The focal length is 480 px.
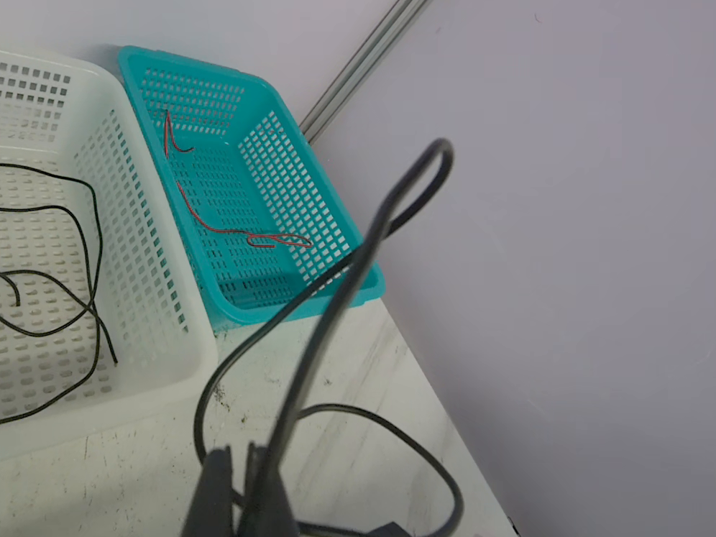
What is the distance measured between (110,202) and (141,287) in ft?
0.32

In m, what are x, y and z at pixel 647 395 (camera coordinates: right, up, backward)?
(0.319, -0.129, -0.682)

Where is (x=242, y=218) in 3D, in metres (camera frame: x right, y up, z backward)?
(-0.161, 0.065, -0.647)

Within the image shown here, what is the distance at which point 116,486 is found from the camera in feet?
1.25

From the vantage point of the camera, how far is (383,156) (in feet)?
2.78

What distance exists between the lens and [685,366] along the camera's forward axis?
658 mm

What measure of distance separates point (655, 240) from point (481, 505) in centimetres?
36.0

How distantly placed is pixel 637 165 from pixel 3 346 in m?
0.70

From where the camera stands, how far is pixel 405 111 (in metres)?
0.81

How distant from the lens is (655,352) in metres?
0.67

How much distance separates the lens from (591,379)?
0.71m

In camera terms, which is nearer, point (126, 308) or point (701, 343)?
point (126, 308)

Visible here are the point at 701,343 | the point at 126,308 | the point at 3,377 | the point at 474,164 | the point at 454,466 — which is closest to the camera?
the point at 3,377

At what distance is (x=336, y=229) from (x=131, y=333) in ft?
0.99

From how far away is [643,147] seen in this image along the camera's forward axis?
651mm

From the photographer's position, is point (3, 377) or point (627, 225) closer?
point (3, 377)

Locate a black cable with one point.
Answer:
(374,239)

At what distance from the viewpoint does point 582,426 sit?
0.72m
